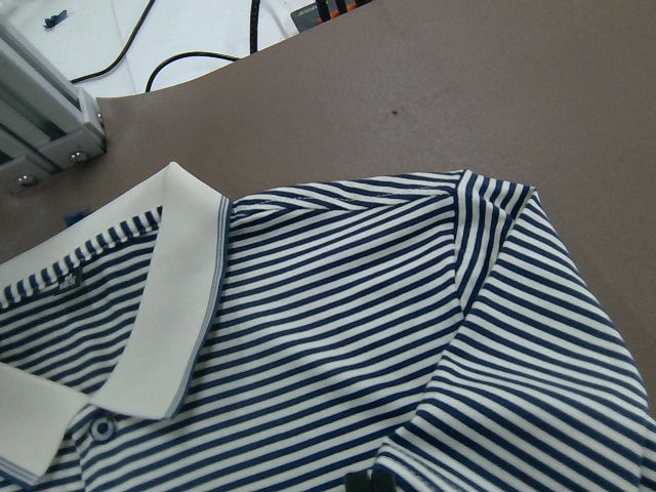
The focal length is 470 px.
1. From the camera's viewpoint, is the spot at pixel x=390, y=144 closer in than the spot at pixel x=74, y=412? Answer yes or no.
no
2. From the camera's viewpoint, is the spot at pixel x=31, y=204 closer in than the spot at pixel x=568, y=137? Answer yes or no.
no
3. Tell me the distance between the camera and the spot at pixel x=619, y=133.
Roughly 23.4 cm.
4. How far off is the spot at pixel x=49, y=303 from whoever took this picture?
24.2 cm.
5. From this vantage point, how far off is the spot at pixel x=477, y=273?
Roughly 21.3 cm from the viewpoint.
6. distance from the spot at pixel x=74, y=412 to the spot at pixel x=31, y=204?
Best guess: 12.7 cm.
